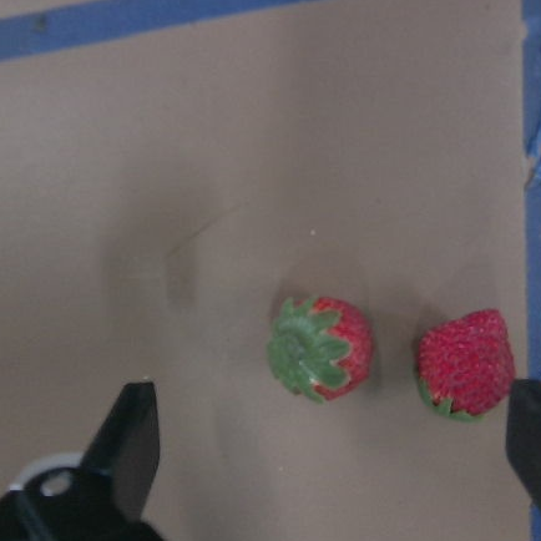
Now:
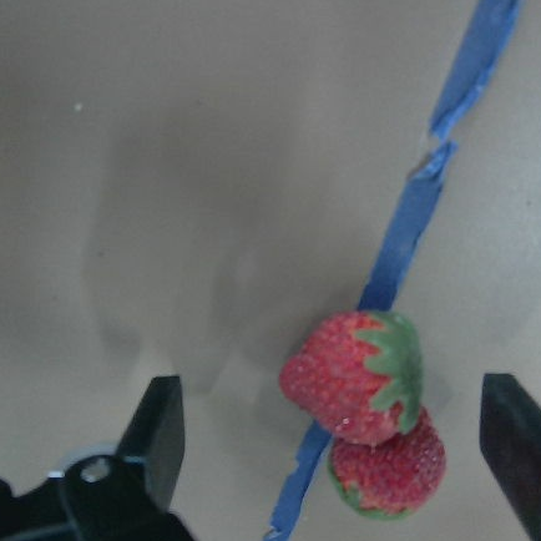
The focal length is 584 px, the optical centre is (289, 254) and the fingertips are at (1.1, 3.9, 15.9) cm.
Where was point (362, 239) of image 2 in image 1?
[510, 242]
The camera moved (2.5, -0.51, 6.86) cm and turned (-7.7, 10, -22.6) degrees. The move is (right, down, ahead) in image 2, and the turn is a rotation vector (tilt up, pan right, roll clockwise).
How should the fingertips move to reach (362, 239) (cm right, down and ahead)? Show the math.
Same point in image 1: (510, 242)
Lens distortion: small
Without the rotation = (510, 242) rotated by (7.7, -10, 22.6) degrees = (406, 230)
Shift in x = 406 - 362 = 44 px
Pixels from centre = 406 - 289 = 117 px
Depth = (focal length * move right - pixels from centre * move ahead) / shift = (584 * 2.5 - 117 * 6.86) / 44 = (1460 - 802.62) / 44 = 657.38 / 44 = 14.9 cm
Right of the camera = (x - centre x) * depth / focal length = (362 - 289) * 14.9 / 584 = 1.9 cm
Down from the camera = (y - centre y) * depth / focal length = (239 - 254) * 14.9 / 584 = -0.4 cm
From the fingertips = (right, down, depth) - fingertips = (1.9, -0.4, 14.9) - (1.1, 3.9, 15.9) = (0.8, -4.3, -1.0) cm
Between the fingers? no
